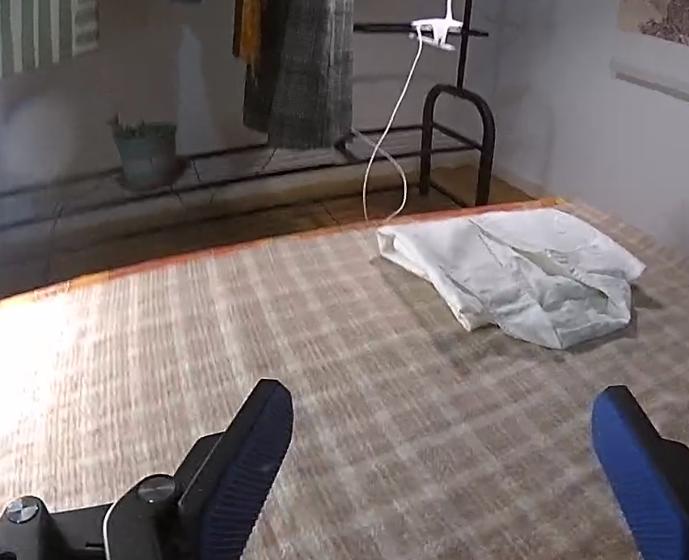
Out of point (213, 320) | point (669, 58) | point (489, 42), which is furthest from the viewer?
point (489, 42)

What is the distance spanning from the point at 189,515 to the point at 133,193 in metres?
1.29

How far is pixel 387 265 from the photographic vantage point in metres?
0.58

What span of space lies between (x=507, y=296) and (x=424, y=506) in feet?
0.90

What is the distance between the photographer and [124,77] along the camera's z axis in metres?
1.33

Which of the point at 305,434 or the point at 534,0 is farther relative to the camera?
the point at 534,0

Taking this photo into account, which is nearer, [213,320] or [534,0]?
[213,320]

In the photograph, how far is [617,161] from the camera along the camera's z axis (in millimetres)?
1230

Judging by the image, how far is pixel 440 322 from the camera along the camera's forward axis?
485mm

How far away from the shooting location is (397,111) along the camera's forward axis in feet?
5.47

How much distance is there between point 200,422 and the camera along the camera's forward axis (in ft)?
1.22

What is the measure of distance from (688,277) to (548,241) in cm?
20.9

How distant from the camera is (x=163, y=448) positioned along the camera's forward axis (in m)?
0.35

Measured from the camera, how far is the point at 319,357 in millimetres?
443

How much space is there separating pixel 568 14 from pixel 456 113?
1.821ft

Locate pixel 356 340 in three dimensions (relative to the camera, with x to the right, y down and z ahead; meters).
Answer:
(0.010, 0.056, 0.462)

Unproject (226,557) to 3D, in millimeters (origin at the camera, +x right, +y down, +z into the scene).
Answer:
(-23, 50, 78)

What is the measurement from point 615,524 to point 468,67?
1713mm

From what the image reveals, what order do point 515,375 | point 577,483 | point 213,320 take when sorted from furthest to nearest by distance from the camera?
point 213,320 → point 515,375 → point 577,483

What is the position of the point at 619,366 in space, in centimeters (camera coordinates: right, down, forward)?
(25.9, 8.6, 41.8)

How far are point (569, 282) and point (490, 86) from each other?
1448 millimetres

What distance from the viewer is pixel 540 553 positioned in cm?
26.4

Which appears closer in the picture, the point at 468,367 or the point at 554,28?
the point at 468,367
